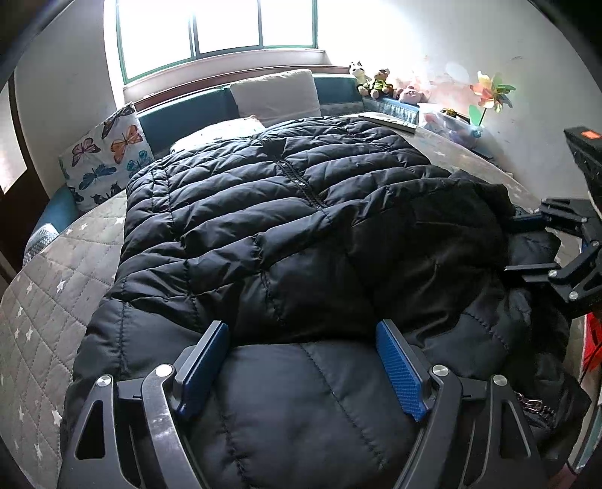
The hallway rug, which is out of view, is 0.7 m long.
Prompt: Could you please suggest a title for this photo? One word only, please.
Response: Bedroom

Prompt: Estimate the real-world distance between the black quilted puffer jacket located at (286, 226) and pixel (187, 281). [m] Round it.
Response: 0.07 m

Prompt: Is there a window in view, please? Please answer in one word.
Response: Yes

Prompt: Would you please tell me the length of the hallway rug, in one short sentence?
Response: The hallway rug is 0.7 m long.

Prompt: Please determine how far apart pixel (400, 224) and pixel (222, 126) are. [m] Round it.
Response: 1.28 m

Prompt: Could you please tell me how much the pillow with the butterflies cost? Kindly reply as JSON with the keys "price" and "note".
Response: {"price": null, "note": "The price of the butterfly pillow can't be told from the photo."}

